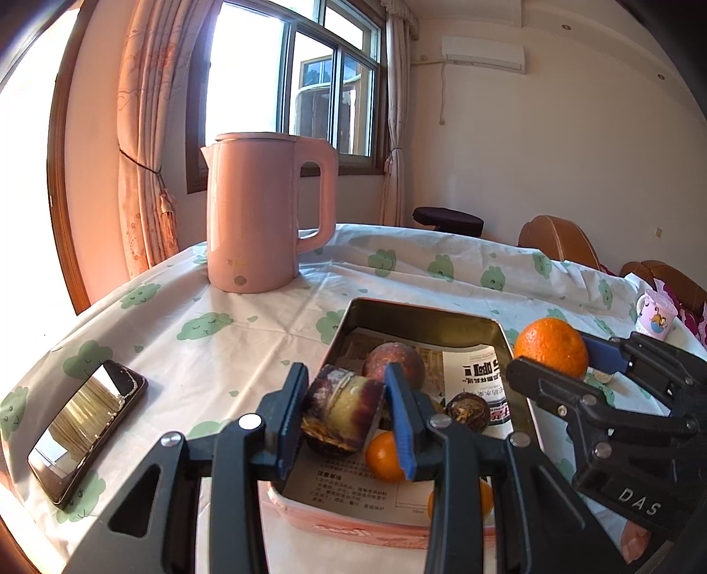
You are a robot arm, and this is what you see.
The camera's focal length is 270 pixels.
**Question:** The spot at pixel (154, 410) vs the spot at pixel (374, 219), which is nearer the lens? Use a full sentence.
**Answer:** Between the spot at pixel (154, 410) and the spot at pixel (374, 219), the one more in the foreground is the spot at pixel (154, 410).

**Question:** The spot at pixel (371, 338) vs the spot at pixel (204, 452), which is nearer the lens? Use a full sentence.
**Answer:** Between the spot at pixel (371, 338) and the spot at pixel (204, 452), the one more in the foreground is the spot at pixel (204, 452).

**Question:** The spot at pixel (541, 390) vs the spot at pixel (315, 342), which is nearer the lens? Use a full sentence.
**Answer:** Between the spot at pixel (541, 390) and the spot at pixel (315, 342), the one more in the foreground is the spot at pixel (541, 390).

**Question:** What's the camera's distance to the spot at pixel (553, 398), in cm? A rough figure will do. Use a full sentence.
**Answer:** The distance from the camera to the spot at pixel (553, 398) comes out to 8 cm.

**Question:** Calculate the distance from the spot at pixel (371, 338) to the spot at pixel (315, 342). (Unit: cm) A rough figure will do. Use a full sentence.
**Answer:** From the spot at pixel (371, 338) to the spot at pixel (315, 342) it is 6 cm.

